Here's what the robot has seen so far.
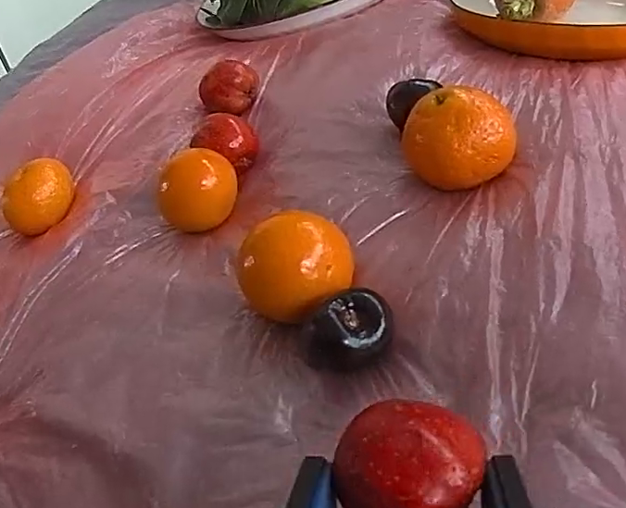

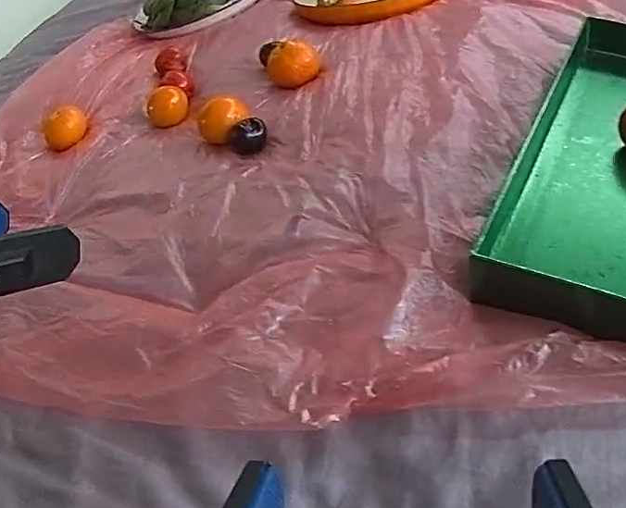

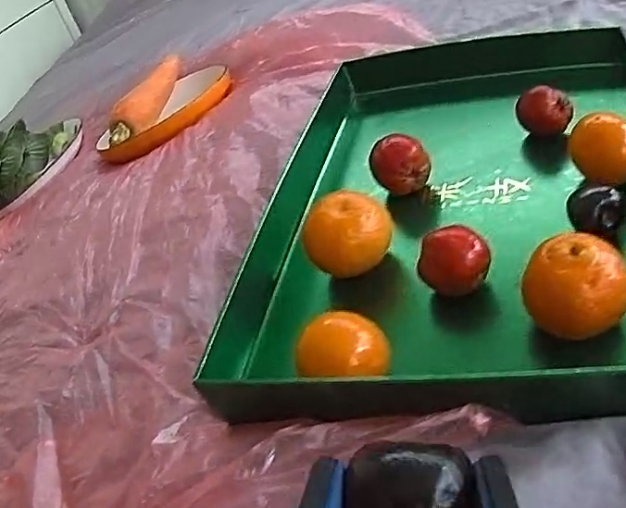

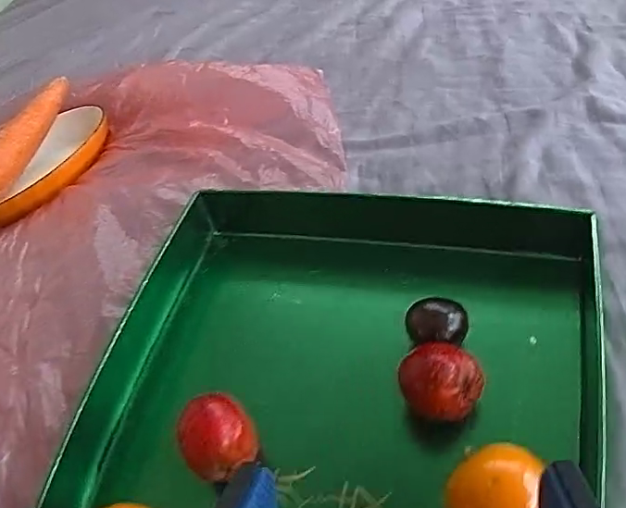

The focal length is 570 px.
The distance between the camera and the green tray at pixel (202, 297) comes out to 31.1 centimeters.
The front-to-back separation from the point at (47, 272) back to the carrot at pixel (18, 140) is 14.1 centimeters.
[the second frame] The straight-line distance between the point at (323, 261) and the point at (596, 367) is 15.6 centimeters.
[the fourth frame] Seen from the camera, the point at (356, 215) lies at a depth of 30.6 centimeters.
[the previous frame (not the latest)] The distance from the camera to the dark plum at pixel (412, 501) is 10.2 centimeters.
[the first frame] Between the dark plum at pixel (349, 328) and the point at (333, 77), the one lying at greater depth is the point at (333, 77).
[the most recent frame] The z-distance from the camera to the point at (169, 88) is 45.7 centimeters.
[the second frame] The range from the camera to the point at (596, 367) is 21.7 centimeters.
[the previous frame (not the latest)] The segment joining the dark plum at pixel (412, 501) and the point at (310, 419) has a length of 13.1 centimeters.
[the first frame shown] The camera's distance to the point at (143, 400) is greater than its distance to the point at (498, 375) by 3.8 centimeters.
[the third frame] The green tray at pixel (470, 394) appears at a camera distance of 19.4 centimeters.
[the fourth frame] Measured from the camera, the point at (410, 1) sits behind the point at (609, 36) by 13.5 centimeters.
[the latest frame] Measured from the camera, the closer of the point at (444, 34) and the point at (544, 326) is the point at (544, 326).
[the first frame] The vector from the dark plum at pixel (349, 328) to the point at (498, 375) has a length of 4.6 centimeters.
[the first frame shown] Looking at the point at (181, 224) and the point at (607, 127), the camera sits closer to the point at (607, 127).
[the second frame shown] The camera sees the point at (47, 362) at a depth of 31.9 centimeters.
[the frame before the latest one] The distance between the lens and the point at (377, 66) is 43.1 centimeters.
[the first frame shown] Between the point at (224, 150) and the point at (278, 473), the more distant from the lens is the point at (224, 150).
